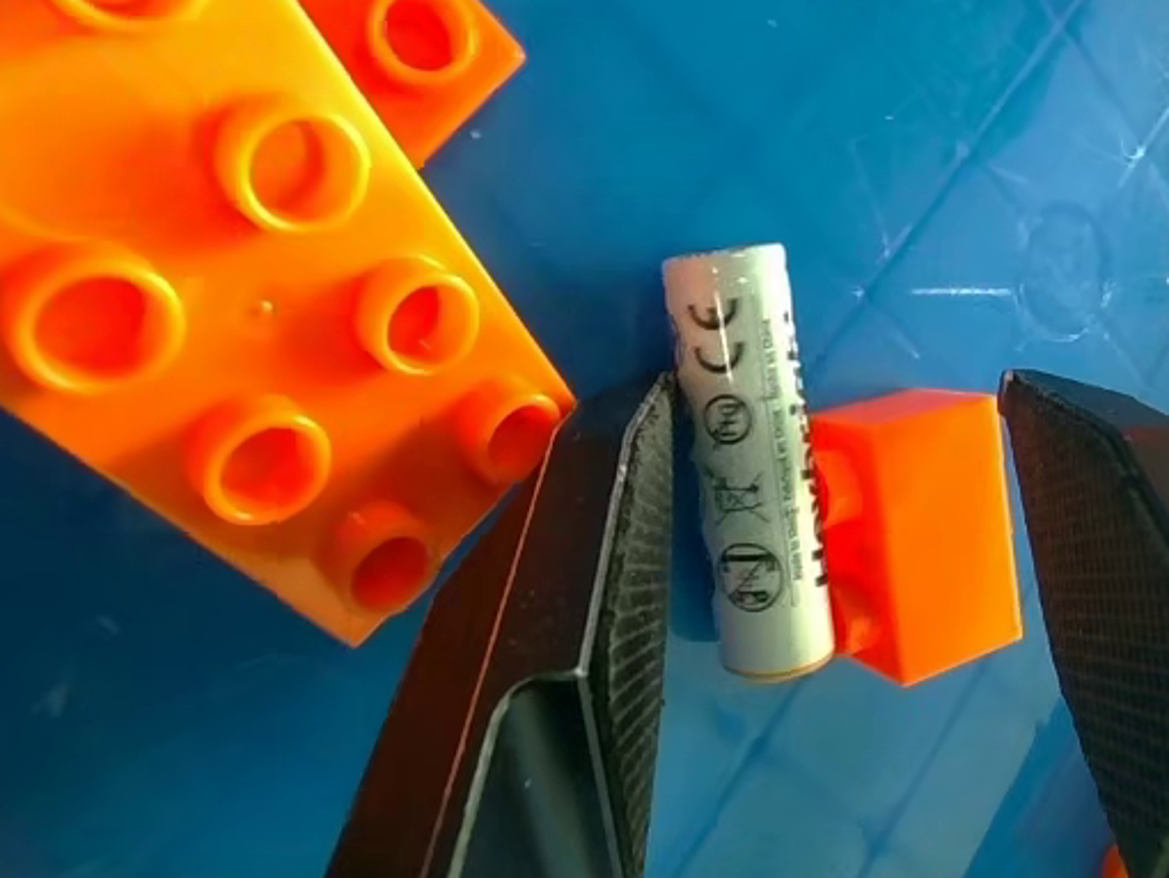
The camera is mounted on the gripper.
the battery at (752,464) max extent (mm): 47
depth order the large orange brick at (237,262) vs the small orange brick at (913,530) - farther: small orange brick
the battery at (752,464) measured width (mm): 12
